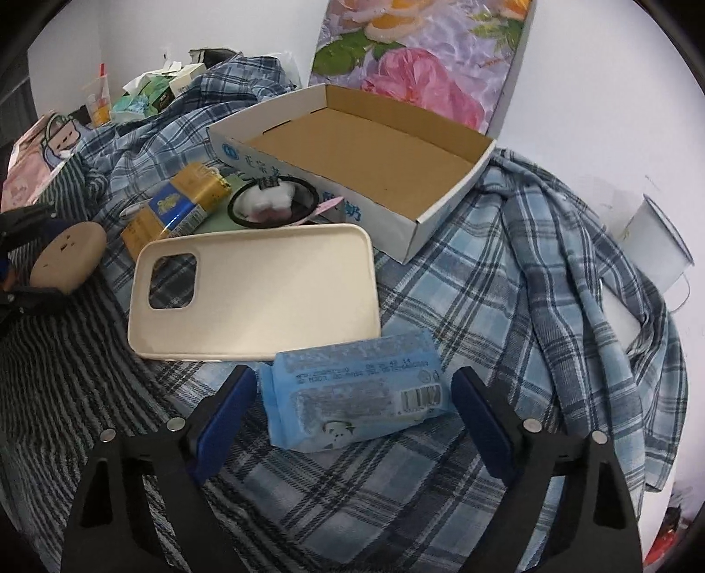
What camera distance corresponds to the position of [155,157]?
255 mm

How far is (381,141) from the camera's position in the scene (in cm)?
26.4

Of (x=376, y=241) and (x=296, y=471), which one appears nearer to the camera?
(x=296, y=471)

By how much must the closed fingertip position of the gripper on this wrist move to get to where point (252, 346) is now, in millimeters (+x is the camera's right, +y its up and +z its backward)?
(-52, 10, -1)

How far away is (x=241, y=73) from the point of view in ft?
1.081

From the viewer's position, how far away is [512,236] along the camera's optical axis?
0.186m

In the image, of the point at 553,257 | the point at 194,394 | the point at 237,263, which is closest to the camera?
the point at 194,394

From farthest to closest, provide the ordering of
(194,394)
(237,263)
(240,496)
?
(237,263)
(194,394)
(240,496)

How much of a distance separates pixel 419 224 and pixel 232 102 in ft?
1.220

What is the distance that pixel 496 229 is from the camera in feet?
0.637

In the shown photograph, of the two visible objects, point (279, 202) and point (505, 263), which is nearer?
point (279, 202)

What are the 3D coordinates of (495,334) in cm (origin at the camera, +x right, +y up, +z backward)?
(8.8, -2.5, -14.8)

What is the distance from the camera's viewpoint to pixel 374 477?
10.2 centimetres

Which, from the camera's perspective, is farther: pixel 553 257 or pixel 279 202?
pixel 553 257

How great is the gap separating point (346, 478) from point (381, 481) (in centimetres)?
1.6

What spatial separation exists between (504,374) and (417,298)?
7.0cm

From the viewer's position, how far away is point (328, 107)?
31.2cm

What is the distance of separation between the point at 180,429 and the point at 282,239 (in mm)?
112

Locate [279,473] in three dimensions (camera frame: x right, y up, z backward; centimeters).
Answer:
(-3.3, -8.1, -10.0)

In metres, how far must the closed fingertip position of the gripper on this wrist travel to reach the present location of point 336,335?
0.019

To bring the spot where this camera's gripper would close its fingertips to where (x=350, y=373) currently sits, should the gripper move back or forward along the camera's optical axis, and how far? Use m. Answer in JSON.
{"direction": "back", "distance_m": 0.025}

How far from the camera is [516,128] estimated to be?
0.279 meters

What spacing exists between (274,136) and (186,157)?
0.344 ft

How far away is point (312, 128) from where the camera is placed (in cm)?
27.9

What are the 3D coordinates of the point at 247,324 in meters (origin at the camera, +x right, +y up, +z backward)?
(-0.055, -0.016, -0.134)

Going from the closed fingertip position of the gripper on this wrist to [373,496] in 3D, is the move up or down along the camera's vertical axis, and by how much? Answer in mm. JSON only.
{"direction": "down", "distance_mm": 54}

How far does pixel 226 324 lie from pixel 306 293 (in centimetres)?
4.7
